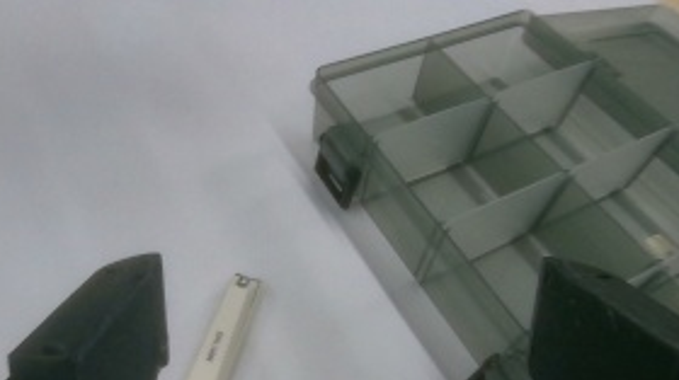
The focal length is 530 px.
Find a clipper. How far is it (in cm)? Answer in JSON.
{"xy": [212, 364], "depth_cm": 18.7}
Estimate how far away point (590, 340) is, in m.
0.080
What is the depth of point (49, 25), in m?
0.307
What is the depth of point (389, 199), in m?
0.215
